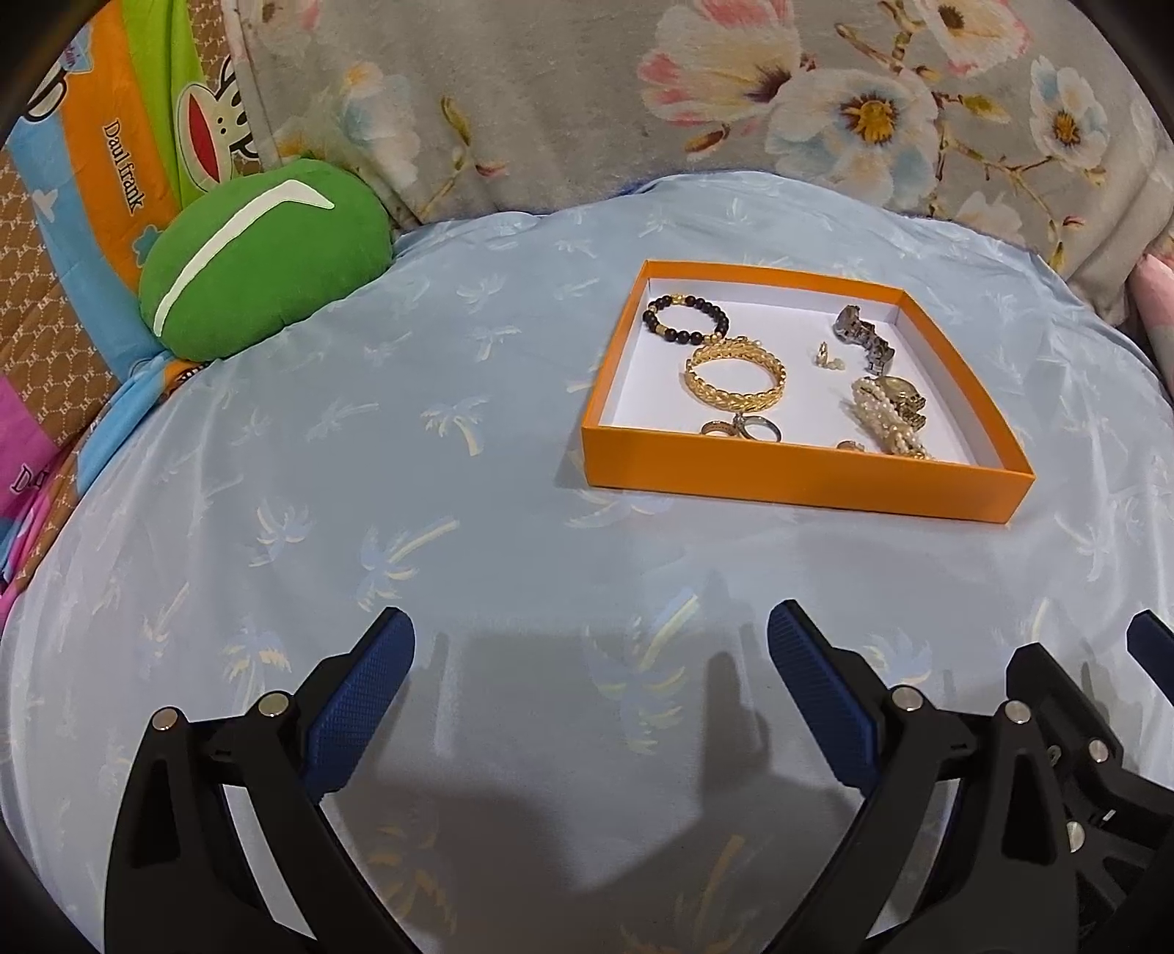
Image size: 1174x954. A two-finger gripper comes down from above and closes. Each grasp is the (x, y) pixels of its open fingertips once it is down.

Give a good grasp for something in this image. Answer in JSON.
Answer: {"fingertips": [[669, 365], [802, 385]]}

